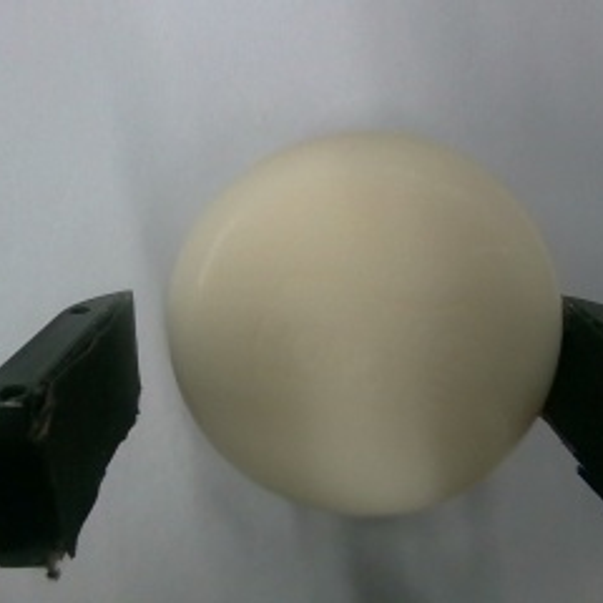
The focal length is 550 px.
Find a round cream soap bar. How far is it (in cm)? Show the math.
Pixel: (368, 300)
Edge pixels: (169, 324), (559, 324)
Size in pixels = 559 - 169 = 390 px
Actual size ≈ 5.8 cm
Depth = focal length × actual size / size in pixels = 550 × 5.8 / 390 = 8.2 cm
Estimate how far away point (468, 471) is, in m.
0.09
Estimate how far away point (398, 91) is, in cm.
11.2
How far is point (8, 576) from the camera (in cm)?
13.3
